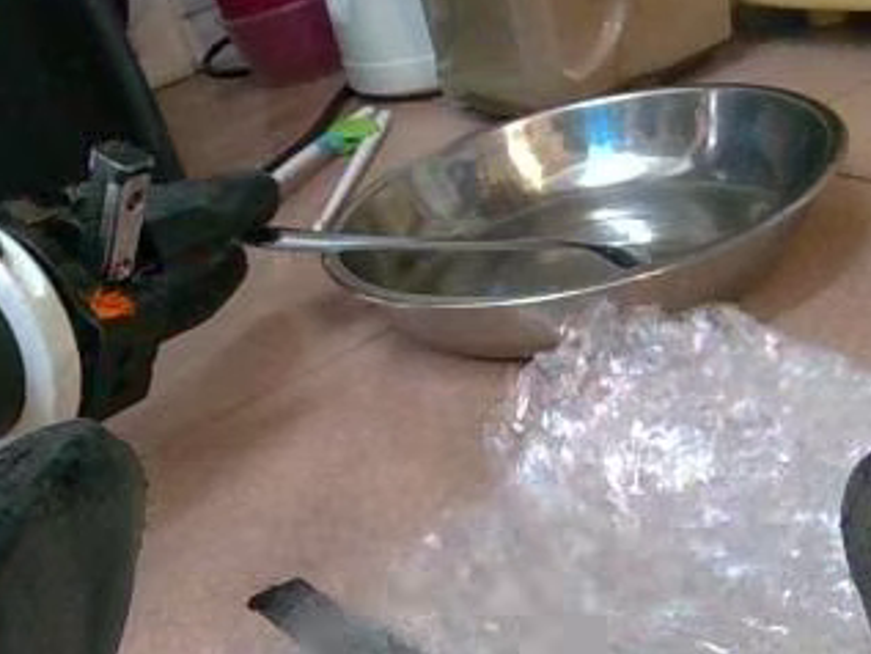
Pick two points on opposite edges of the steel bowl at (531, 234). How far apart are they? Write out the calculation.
Actual size ~ 14.8 cm
Edges: (343, 288), (845, 145)
Apparent size = sqrt((845 - 343)**2 + (288 - 145)**2) = 522 px
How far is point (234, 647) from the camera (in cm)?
24.1
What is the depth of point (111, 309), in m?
0.28
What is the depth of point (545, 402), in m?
0.18
